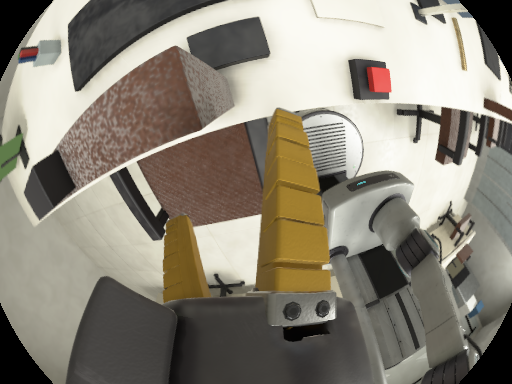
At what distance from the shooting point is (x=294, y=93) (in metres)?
0.28

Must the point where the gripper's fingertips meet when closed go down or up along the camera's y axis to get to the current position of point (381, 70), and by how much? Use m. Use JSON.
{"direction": "up", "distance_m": 0.237}

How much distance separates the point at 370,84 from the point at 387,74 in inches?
1.90

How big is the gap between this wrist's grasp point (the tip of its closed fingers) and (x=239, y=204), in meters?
0.56

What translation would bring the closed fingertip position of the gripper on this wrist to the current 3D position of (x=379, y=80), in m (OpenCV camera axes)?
(0.233, -0.218, 0.063)

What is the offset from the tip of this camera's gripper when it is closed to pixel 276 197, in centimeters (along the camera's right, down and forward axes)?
(0.9, -0.8, -8.9)

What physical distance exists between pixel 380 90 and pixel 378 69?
0.04 metres

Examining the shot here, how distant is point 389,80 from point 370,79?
0.05 meters

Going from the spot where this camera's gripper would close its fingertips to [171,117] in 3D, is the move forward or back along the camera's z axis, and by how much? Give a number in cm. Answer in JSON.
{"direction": "back", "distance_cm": 5.2}

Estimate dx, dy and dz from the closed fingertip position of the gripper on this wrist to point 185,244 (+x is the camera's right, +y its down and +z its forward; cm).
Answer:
(-4.6, 2.7, -3.4)

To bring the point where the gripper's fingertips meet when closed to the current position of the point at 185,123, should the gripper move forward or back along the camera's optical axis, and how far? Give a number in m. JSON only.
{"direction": "back", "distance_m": 0.049}

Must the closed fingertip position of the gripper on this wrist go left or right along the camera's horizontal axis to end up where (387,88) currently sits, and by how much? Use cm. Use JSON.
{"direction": "right", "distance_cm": 25.7}

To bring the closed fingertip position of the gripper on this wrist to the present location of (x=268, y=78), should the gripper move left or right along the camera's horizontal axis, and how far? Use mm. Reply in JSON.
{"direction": "right", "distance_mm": 26}

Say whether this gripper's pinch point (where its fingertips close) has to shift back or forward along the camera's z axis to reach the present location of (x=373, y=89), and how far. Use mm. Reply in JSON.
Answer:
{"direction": "forward", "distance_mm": 77}

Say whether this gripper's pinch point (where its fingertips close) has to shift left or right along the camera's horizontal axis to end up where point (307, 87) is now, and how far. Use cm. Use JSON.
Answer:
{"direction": "right", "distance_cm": 10.2}

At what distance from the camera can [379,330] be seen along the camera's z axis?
26.4 cm

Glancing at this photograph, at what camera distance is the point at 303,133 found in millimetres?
78

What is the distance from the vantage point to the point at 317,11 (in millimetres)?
169

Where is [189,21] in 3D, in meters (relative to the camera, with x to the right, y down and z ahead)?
(-0.126, -0.324, 0.182)

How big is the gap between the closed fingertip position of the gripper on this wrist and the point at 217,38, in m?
0.28
